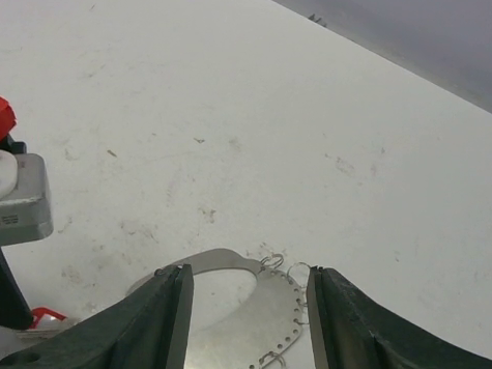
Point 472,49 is 4 cm above the work surface.
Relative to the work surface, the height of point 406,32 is 2 cm.
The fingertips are 23 cm off the work surface.
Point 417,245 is 0 cm above the work surface.
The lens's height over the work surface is 37 cm.
